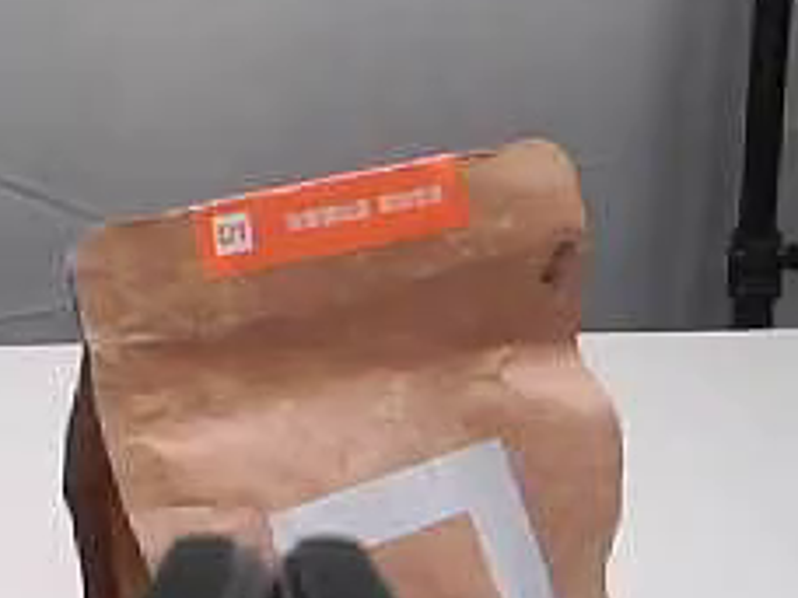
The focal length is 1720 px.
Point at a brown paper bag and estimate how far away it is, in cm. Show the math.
Pixel: (327, 358)
Edge pixels: (71, 503), (617, 488)
Size in the image = √((617 − 71)² + (503 − 488)²) = 546 px
Physical size ≈ 13.1 cm
Depth = focal length × physical size / size in the image = 1720 × 13.1 / 546 = 41.3 cm
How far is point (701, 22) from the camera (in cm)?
91.5
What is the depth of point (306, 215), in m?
0.370
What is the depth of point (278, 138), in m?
0.938
